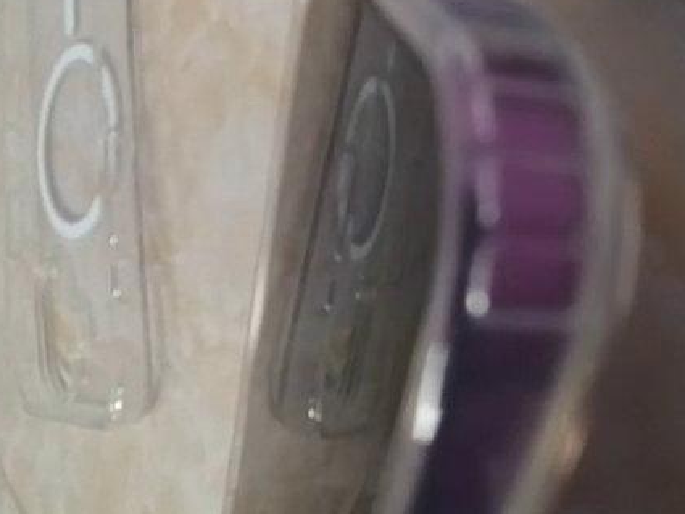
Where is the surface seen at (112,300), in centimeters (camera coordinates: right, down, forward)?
(-6.0, 1.2, 21.0)

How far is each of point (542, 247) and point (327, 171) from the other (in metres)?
0.051

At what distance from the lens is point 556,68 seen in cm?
9.4

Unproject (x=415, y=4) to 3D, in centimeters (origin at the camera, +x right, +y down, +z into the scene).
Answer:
(1.0, -3.4, 10.6)

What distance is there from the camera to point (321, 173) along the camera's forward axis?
13.3 cm

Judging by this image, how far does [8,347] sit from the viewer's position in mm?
281

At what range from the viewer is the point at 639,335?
0.098m

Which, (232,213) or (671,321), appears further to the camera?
(232,213)

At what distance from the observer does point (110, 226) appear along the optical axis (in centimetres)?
20.9

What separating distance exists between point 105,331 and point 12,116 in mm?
99

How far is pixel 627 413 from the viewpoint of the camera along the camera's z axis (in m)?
0.100

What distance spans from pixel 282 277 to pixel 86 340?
10.2 cm

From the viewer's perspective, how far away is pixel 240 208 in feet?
0.535

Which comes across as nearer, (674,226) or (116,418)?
(674,226)

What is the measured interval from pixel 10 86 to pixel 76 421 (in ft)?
0.391

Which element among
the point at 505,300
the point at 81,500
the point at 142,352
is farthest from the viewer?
the point at 81,500

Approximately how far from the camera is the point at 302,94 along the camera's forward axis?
0.143 m

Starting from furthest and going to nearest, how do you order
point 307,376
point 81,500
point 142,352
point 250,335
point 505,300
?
point 81,500 → point 142,352 → point 250,335 → point 307,376 → point 505,300

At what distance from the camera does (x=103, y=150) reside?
8.26 inches

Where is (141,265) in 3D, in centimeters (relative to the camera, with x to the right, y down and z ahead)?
(-4.9, 0.2, 19.7)

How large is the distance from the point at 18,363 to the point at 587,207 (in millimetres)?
235

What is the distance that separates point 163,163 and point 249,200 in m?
0.035

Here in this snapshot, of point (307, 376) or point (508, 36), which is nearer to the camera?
point (508, 36)
